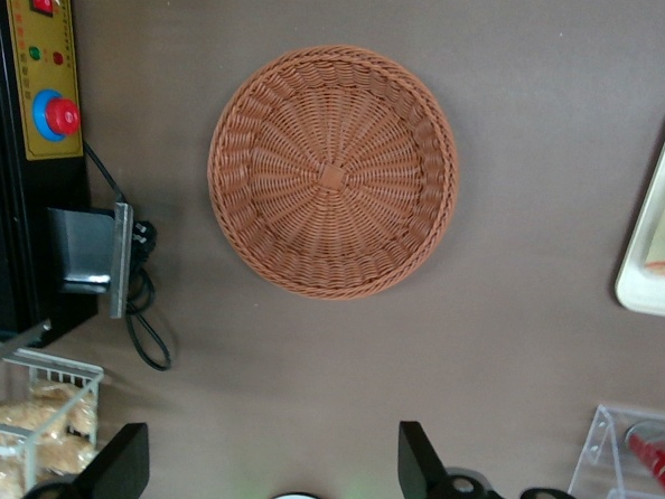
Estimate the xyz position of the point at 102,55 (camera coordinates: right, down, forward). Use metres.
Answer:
(-0.290, -0.245, 0.548)

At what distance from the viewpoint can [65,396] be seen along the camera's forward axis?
65.1 cm

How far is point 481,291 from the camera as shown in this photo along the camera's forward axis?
1.887ft

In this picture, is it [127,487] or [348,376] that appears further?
[348,376]

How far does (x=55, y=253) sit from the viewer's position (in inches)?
21.16

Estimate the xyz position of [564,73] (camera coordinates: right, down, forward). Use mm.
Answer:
(267, -203, 497)

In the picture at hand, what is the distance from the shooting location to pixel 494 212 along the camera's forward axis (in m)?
0.55

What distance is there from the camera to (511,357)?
59.6 centimetres

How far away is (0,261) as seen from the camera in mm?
483

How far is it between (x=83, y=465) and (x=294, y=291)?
17.76 inches

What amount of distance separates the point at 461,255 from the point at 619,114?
24.2cm

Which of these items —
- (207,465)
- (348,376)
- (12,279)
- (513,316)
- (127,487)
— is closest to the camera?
(127,487)

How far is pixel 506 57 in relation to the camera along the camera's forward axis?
49.9 centimetres

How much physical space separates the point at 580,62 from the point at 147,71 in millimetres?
519

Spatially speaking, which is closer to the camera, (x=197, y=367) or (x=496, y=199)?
(x=496, y=199)

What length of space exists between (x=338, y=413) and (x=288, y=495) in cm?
17.6

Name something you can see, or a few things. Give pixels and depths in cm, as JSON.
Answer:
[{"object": "tray", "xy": [646, 282], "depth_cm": 54.6}]

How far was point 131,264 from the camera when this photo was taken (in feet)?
1.93
